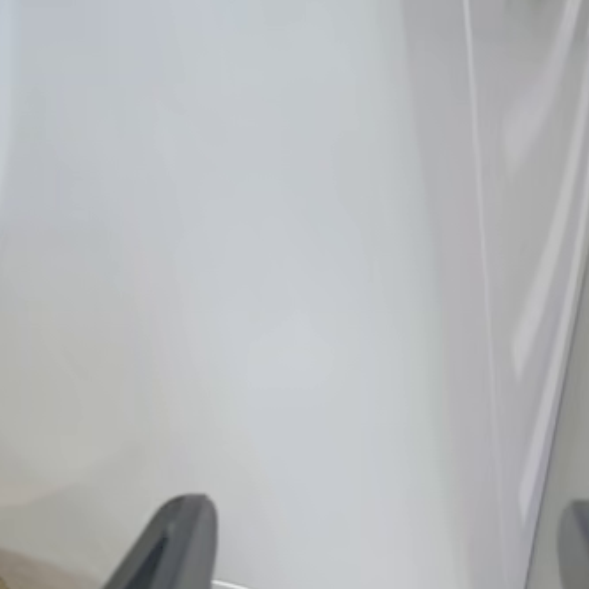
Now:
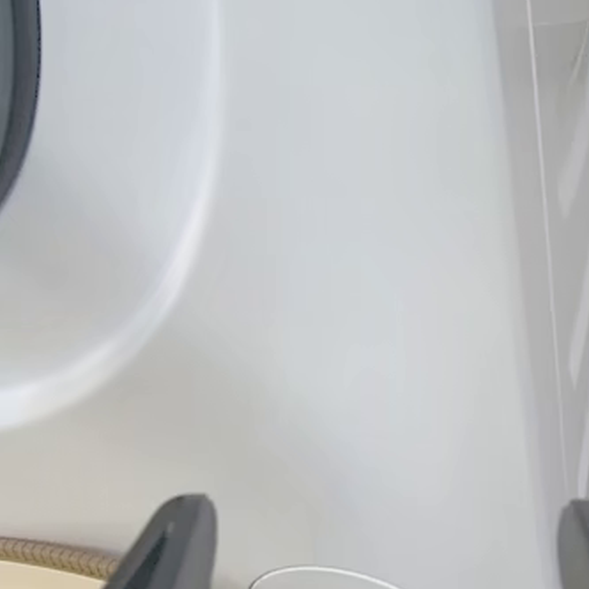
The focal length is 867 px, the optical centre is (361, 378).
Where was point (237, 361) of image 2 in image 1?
[82, 321]
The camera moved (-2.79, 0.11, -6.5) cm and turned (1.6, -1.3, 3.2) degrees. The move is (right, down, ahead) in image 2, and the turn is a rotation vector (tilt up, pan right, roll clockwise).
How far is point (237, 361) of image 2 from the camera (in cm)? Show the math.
Match in image 1: (82, 321)
Lens distortion: small
Corrected for the turn = (82, 321) rotated by (-1.6, 1.3, -3.2) degrees = (102, 361)
Parallax in x = 102 − 237 = -135 px
Pixels from centre = 102 − 361 = -259 px
Depth = (focal length × move right − pixels from centre × move ahead) / parallax = (867 × (-2.79) − (-259) × (-6.5)) / (-135) = (-2418.93 − 1683.5) / (-135) = -4102.43 / (-135) = 30.4 cm
